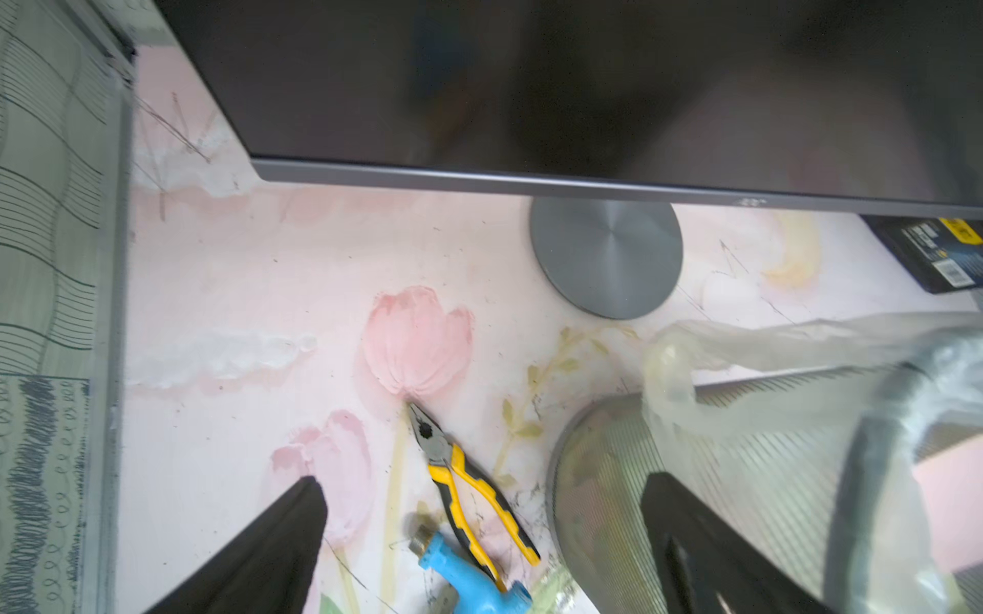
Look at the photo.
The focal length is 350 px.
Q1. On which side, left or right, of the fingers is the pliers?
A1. left

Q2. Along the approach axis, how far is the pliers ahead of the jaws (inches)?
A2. 6.2

